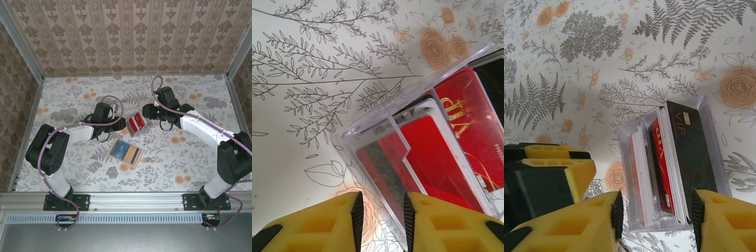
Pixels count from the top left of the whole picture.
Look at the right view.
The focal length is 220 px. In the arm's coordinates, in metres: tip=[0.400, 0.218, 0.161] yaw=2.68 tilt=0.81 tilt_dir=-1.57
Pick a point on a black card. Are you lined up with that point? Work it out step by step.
Black card: at (690, 145)
Where the gripper would land if lowered straight down: (717, 186)
Error right in the picture ≈ -0.008 m
Error up in the picture ≈ 0.034 m
Picture right, in the arm's axes = (cos(yaw), sin(yaw)) = (cos(2.68), sin(2.68)) = (-0.895, 0.445)
Picture up, in the arm's axes = (-sin(yaw), cos(yaw)) = (-0.445, -0.895)
Move = error right * picture right + error up * picture up = -0.008 * (-0.895, 0.445) + 0.034 * (-0.445, -0.895) = (-0.008, -0.034) m
Goal = tip + move = (0.400, 0.218) + (-0.008, -0.034) = (0.392, 0.184) m
Length of the move = sqrt((-0.008)^2 + (-0.034)^2) = 0.035 m
Lined up (within 0.02 m)? 0.035 >= 0.02, so no
